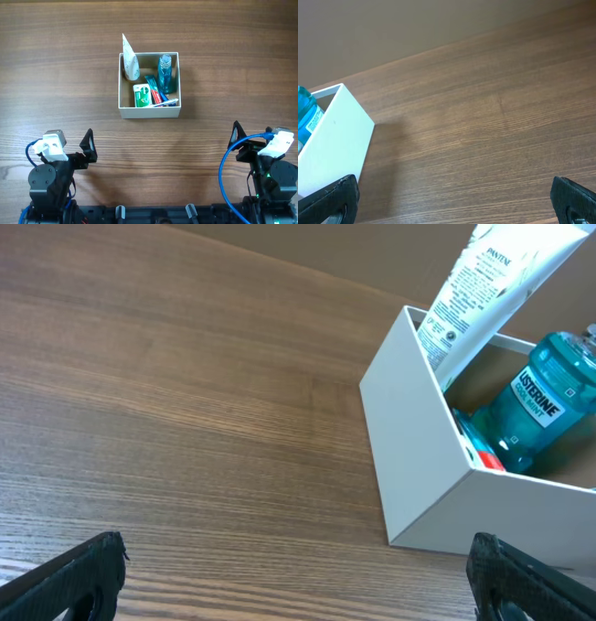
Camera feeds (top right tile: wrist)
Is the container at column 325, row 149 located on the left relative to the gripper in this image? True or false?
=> true
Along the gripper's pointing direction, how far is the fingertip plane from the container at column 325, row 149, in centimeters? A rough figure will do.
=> 14
